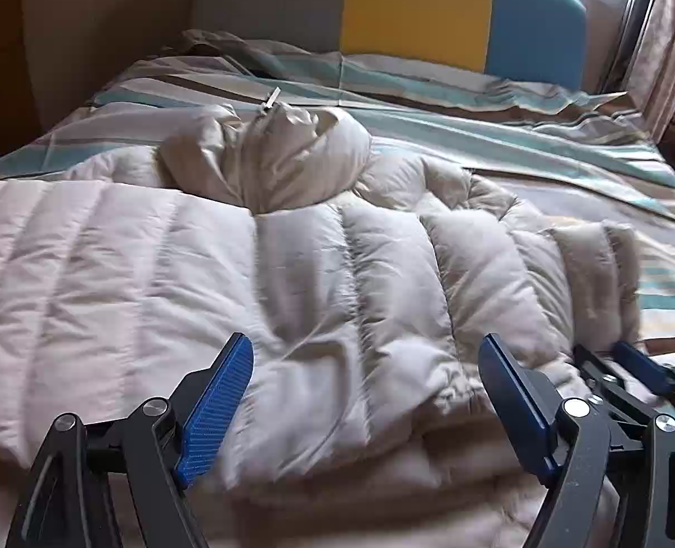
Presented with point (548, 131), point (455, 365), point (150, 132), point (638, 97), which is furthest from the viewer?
point (638, 97)

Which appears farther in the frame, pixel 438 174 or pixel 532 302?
pixel 438 174

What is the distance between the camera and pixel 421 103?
66.0 centimetres

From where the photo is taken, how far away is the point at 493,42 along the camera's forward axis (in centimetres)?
65.3

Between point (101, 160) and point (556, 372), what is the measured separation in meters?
0.328

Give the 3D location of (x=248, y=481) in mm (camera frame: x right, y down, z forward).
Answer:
(-32, 72, 103)

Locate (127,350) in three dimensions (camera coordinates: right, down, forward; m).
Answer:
(-0.086, 0.032, 0.121)

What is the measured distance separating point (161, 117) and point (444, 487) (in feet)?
1.599

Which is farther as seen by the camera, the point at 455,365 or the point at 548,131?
the point at 548,131

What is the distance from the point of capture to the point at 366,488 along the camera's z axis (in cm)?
11.2

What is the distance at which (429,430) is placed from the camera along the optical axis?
121 millimetres

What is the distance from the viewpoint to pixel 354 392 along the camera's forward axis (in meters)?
0.125

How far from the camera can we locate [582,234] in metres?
0.194

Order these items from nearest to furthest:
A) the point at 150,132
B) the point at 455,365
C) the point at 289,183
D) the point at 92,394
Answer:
the point at 92,394 < the point at 455,365 < the point at 289,183 < the point at 150,132

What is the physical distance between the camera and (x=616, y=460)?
2.14 inches

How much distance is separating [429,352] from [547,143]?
1.908ft

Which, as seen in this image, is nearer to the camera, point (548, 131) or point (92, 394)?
point (92, 394)

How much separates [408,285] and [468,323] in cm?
3.2

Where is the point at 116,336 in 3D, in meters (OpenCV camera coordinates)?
(-0.094, 0.028, 0.124)

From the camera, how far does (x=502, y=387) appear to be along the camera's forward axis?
0.088 m

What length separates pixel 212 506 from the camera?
105 millimetres

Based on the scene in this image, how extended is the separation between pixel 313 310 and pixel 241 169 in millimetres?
109

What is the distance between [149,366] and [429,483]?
4.60 inches
